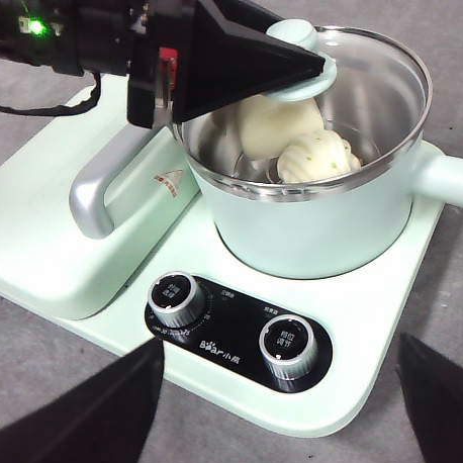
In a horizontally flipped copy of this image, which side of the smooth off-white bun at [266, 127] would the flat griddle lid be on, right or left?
Right.
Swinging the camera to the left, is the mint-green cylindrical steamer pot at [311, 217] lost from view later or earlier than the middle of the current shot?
Earlier.
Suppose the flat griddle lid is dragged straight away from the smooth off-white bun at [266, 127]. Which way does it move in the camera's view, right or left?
Left.
